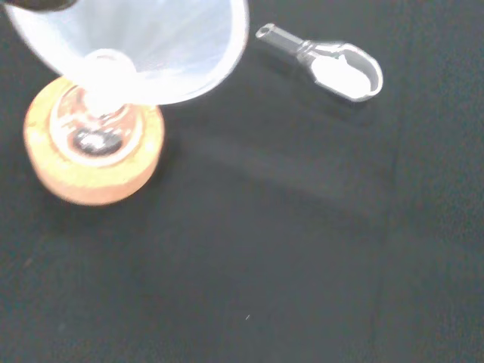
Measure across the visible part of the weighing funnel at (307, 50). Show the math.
Physical span ≈ 11.0 cm
Edge pixels: (262, 27), (381, 88)
Span in the image = √((381 − 262)² + (88 − 27)²) = 134 px
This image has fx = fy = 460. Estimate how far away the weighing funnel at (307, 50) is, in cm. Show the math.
Distance = focal length × physical span ÷ span in the image = 460 × 11.0 ÷ 134 = 37.8 cm
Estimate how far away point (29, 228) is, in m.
0.28
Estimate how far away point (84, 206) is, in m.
0.29
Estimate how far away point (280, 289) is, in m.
0.31
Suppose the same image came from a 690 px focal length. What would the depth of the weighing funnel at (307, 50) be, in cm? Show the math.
Distance = focal length × physical span ÷ span in the image = 690 × 11.0 ÷ 134 = 56.6 cm
